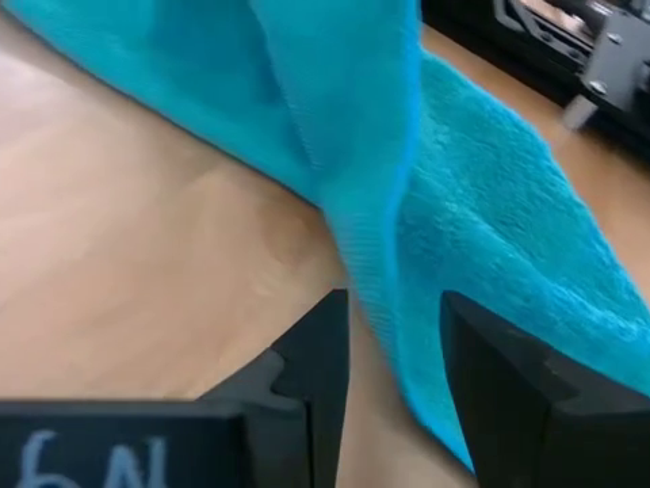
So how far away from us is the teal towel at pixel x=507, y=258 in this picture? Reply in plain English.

The teal towel at pixel x=507, y=258 has a depth from the camera of 5.5 in.

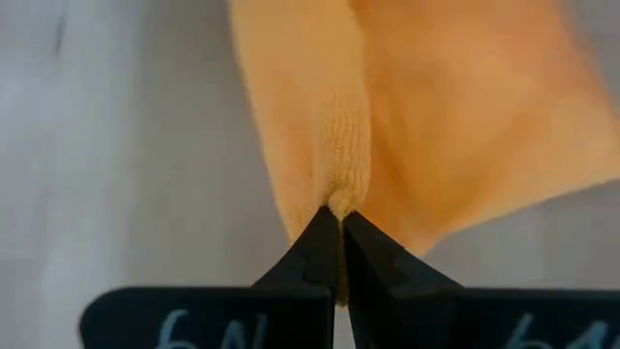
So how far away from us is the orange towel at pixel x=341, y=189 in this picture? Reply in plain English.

The orange towel at pixel x=341, y=189 has a depth from the camera of 4.3 in.

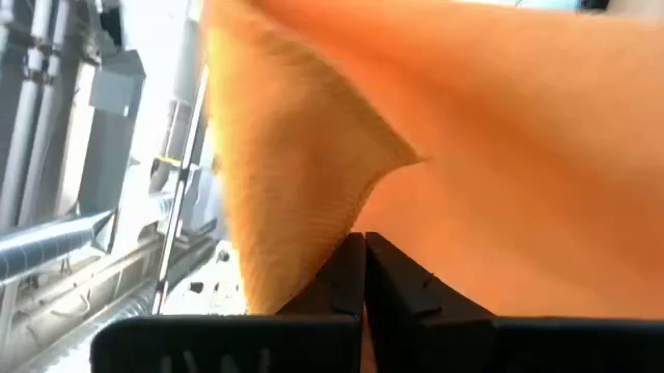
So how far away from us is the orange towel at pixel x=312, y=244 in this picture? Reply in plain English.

The orange towel at pixel x=312, y=244 has a depth from the camera of 3.4 in.

